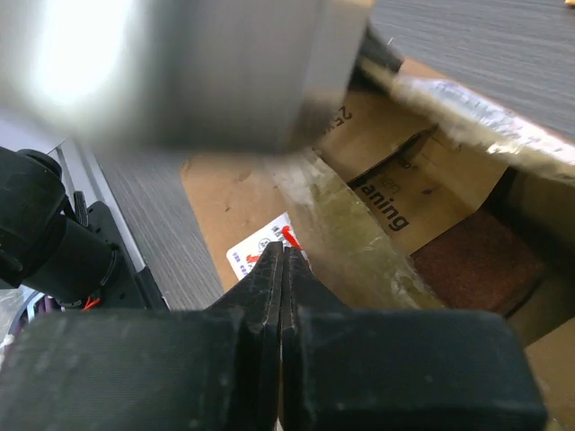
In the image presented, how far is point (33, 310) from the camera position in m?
0.344

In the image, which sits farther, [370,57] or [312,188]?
[312,188]

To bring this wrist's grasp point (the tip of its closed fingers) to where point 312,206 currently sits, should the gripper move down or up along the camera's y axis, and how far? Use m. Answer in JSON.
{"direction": "up", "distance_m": 0.022}

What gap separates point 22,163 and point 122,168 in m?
0.199

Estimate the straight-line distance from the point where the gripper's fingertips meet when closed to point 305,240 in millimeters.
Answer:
16

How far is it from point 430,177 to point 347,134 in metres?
0.052

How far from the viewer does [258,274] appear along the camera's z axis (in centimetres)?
10.9

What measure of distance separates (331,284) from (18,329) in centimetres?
35.0

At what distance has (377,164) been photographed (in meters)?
0.189

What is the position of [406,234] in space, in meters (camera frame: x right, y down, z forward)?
(0.061, 0.010, 0.183)

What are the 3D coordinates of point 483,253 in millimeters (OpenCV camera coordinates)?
(92, 18, 165)

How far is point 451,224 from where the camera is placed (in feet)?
0.585

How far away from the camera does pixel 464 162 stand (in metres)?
0.181

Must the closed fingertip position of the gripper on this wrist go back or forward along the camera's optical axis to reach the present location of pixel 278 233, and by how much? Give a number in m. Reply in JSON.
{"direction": "forward", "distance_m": 0.019}

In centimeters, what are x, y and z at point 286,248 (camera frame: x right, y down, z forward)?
(-0.1, 1.3, 14.2)

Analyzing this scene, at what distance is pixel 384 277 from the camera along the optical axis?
0.139m

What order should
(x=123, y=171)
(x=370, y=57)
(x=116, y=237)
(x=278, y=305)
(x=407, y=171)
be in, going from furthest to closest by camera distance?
1. (x=123, y=171)
2. (x=116, y=237)
3. (x=407, y=171)
4. (x=370, y=57)
5. (x=278, y=305)

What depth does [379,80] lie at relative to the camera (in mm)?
151

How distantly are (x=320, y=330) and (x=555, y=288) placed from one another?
0.199 m

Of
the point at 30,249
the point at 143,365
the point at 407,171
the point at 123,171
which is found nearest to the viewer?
the point at 143,365

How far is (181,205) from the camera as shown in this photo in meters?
0.350

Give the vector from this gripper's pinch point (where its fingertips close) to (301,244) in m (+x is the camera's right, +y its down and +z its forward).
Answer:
(0.008, -0.005, 0.010)

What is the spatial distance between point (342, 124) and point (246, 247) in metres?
0.088

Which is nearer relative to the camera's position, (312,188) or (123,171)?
(312,188)

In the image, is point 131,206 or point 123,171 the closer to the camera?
point 131,206

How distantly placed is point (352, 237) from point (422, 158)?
7.8 cm

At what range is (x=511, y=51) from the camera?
298 millimetres
